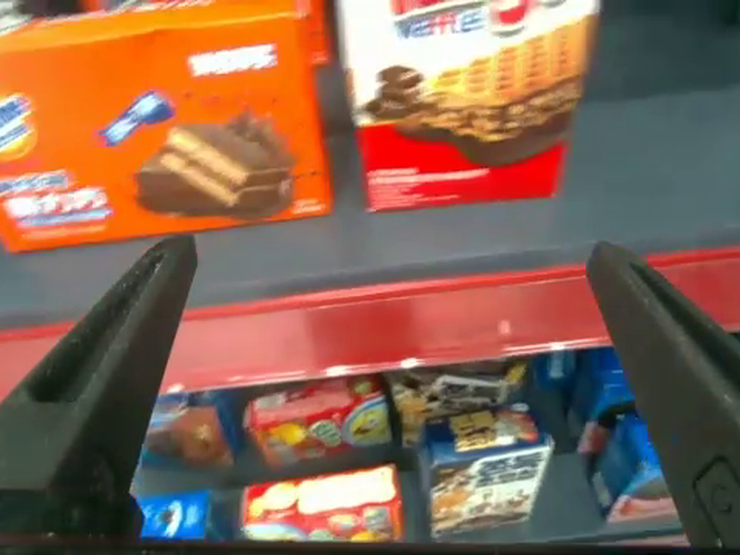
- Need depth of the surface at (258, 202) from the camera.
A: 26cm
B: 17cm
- A
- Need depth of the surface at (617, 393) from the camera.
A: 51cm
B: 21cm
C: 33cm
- A
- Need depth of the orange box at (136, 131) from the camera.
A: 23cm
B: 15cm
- A
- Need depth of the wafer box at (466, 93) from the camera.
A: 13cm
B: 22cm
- B
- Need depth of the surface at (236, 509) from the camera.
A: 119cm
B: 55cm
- B
